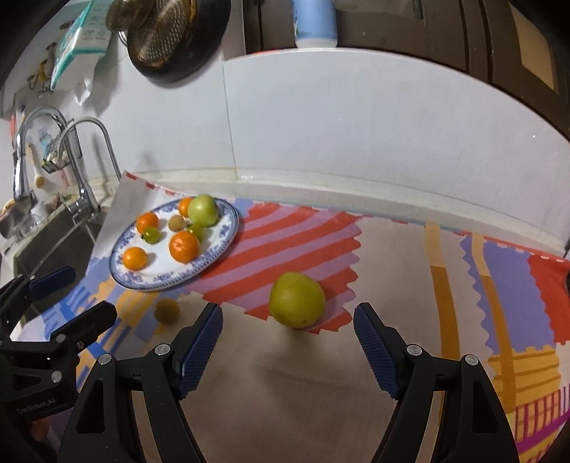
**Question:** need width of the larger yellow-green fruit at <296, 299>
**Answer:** 1.9 inches

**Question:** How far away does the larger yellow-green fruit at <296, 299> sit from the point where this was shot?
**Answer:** 6.6 inches

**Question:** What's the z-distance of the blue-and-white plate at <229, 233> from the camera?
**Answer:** 11.3 inches

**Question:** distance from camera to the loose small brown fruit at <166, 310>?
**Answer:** 7.4 inches

